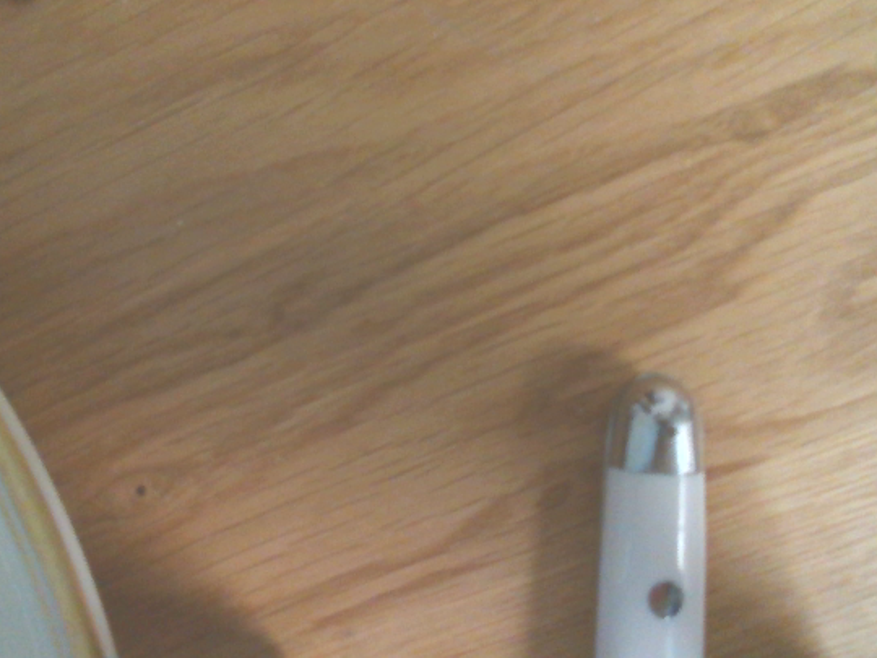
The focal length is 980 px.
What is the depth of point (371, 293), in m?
0.14
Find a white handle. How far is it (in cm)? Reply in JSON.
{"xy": [652, 530], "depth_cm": 13.4}
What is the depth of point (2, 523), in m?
0.12
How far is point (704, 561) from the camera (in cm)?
13.7
